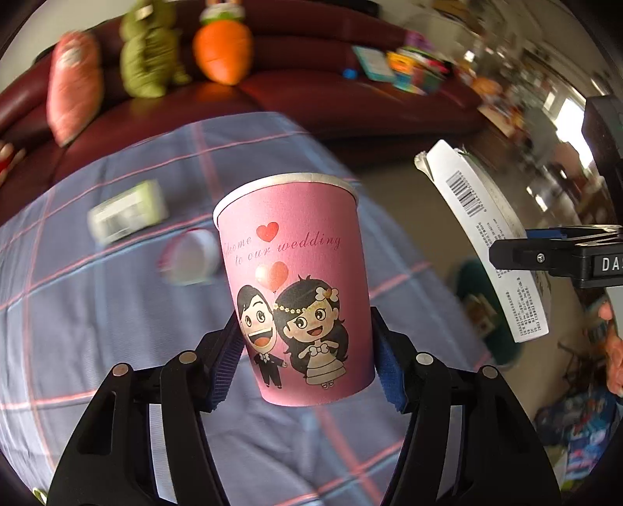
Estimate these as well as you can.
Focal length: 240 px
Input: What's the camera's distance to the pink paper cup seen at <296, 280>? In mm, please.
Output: Depth: 82 millimeters.
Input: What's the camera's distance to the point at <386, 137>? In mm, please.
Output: Depth: 914 millimeters.
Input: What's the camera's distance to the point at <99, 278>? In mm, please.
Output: Depth: 199 millimeters.
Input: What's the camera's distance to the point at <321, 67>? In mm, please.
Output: Depth: 1003 millimeters.
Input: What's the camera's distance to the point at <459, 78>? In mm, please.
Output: Depth: 1193 millimeters.
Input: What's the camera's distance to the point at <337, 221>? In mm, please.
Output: Depth: 91 millimeters.
